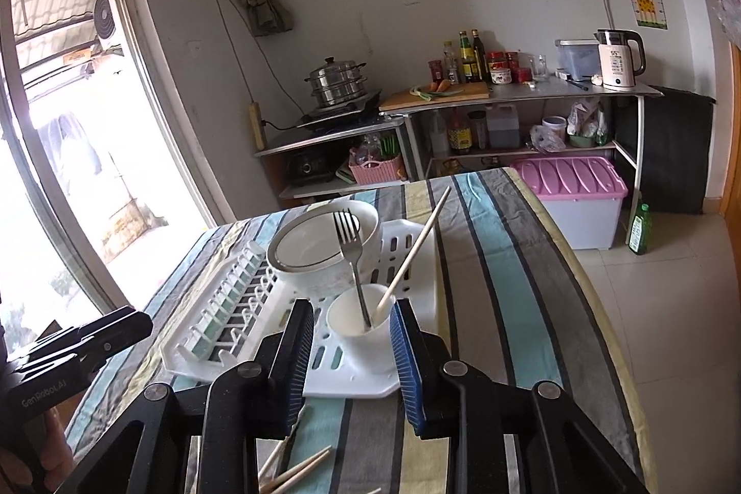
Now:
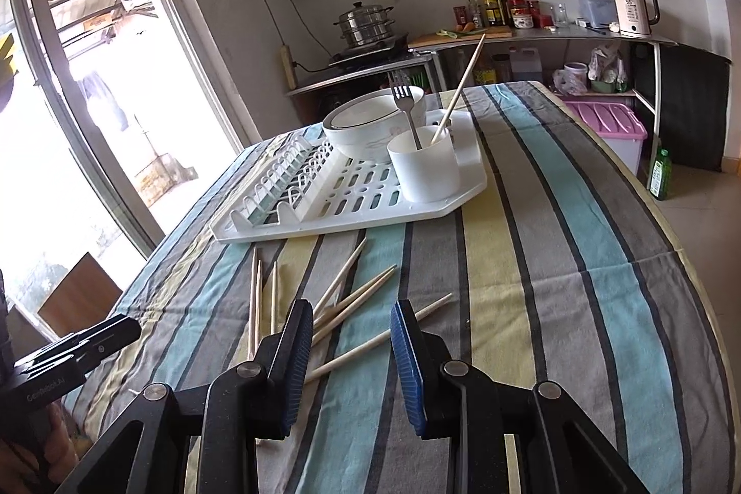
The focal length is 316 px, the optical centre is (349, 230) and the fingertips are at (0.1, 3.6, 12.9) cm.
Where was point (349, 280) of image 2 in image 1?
[286, 454]
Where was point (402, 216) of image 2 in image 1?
[341, 393]
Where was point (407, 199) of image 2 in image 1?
[350, 365]
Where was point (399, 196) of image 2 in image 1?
[342, 358]
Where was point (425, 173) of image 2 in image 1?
[366, 352]
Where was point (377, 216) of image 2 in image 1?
[316, 385]
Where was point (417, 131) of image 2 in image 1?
[363, 291]
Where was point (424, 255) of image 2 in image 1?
[360, 439]
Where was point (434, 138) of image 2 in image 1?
[382, 303]
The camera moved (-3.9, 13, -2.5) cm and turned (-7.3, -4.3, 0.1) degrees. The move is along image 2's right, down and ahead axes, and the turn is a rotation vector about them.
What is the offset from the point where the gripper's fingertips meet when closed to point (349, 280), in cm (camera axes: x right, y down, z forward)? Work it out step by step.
In image 1: (286, 454)
Lens distortion: too large to triangulate
Depth ≈ 29.0 cm
Right of the camera = (x − centre x) × depth ÷ focal length = (349 − 349) × 29.0 ÷ 316 = 0.0 cm
Down from the camera = (y − centre y) × depth ÷ focal length = (280 − 230) × 29.0 ÷ 316 = 4.6 cm
Offset = (right, down, depth) − fingertips = (0.0, 4.6, 29.0) − (0.1, 3.6, 12.9) = (-0.1, 1.0, 16.1) cm
Between the fingers? no
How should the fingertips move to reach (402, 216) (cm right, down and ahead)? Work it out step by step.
In image 1: (341, 393)
Lens distortion: too large to triangulate
Depth ≈ 30.8 cm
Right of the camera = (x − centre x) × depth ÷ focal length = (402 − 349) × 30.8 ÷ 316 = 5.2 cm
Down from the camera = (y − centre y) × depth ÷ focal length = (216 − 230) × 30.8 ÷ 316 = -1.4 cm
Offset = (right, down, depth) − fingertips = (5.2, -1.4, 30.8) − (0.1, 3.6, 12.9) = (5.1, -5.0, 17.9) cm
Between the fingers? no
